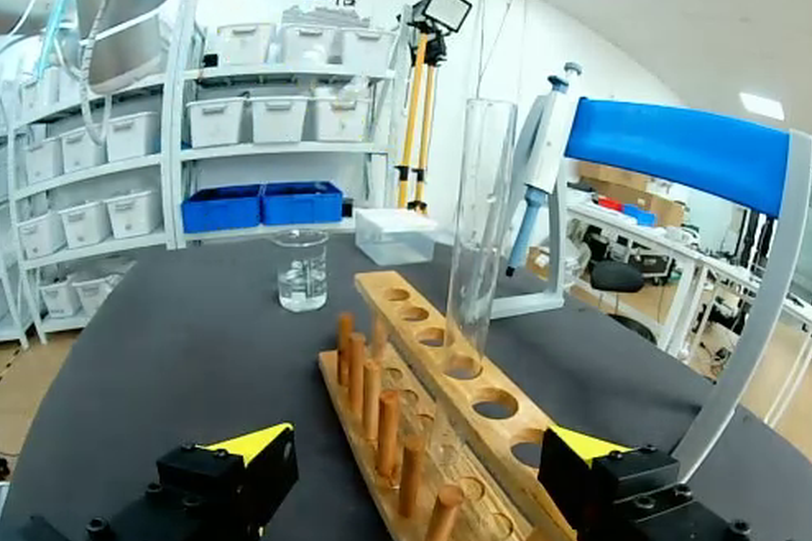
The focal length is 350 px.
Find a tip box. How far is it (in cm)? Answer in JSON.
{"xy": [390, 232], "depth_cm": 52.2}
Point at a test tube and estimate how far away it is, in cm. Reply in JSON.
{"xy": [480, 219], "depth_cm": 13.2}
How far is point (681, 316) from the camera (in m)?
1.51
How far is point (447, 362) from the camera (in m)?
0.17
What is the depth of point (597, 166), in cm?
274.1
